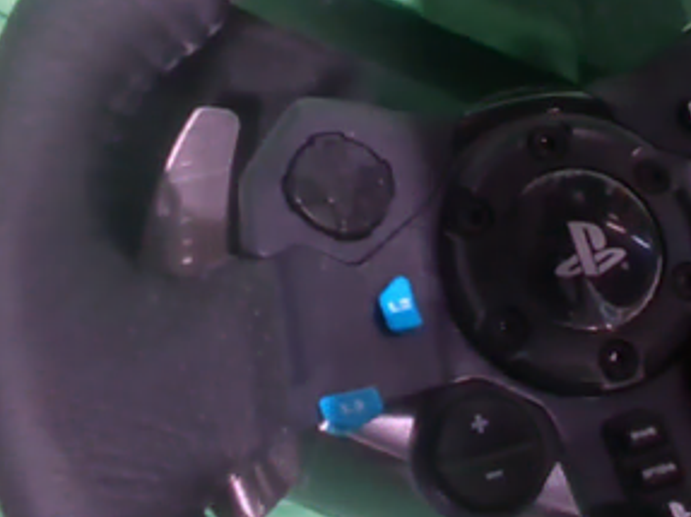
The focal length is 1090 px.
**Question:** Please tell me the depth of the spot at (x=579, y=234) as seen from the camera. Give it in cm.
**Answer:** Roughly 25.8 centimetres from the viewpoint.

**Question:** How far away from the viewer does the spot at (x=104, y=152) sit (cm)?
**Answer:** 24.2 centimetres from the camera.

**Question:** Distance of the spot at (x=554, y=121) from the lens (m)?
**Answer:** About 0.270 metres.

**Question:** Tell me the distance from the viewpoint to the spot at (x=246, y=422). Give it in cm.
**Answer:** I'd say 23.3 centimetres.

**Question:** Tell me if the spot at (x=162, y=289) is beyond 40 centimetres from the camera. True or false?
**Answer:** False

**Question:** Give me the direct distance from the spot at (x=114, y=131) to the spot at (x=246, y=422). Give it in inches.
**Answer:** Somewhere around 2.8 inches.

